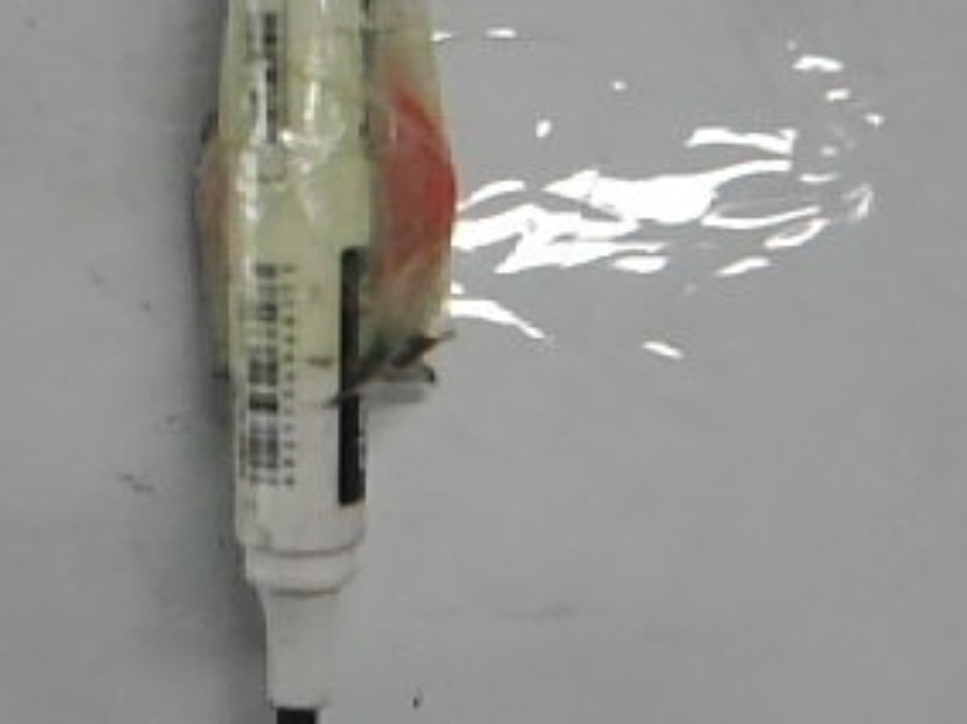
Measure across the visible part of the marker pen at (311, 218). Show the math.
Real size: about 1.6 cm
Edge pixels: (220, 218), (374, 218)
Size in the image = 374 - 220 = 154 px
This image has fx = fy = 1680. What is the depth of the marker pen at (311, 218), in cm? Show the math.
Distance = focal length * real size / size in the image = 1680 * 1.6 / 154 = 17.5 cm
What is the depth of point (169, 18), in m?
0.20
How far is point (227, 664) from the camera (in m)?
0.21
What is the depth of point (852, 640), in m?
0.22
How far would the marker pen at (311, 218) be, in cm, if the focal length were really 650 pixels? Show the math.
Distance = focal length * real size / size in the image = 650 * 1.6 / 154 = 6.8 cm
